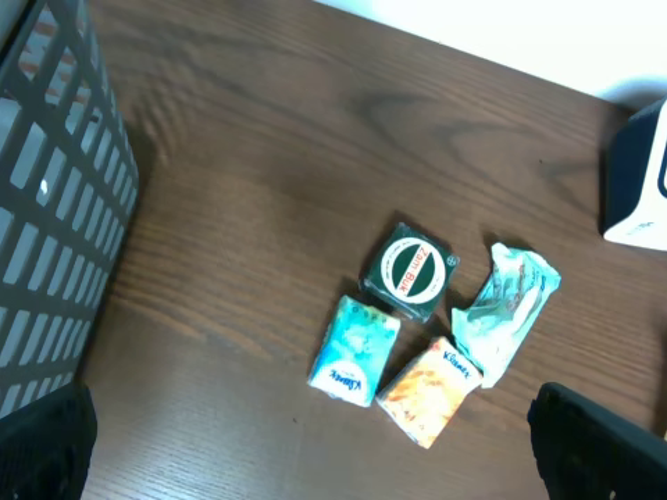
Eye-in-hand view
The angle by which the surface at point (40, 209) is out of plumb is 5 deg.
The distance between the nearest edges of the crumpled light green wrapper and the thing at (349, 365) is 0.047 metres.
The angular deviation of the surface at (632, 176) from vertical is 11 deg.
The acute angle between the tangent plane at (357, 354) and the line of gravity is 89 deg.
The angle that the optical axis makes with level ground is 74 deg.
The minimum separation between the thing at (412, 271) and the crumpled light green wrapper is 0.013 metres.
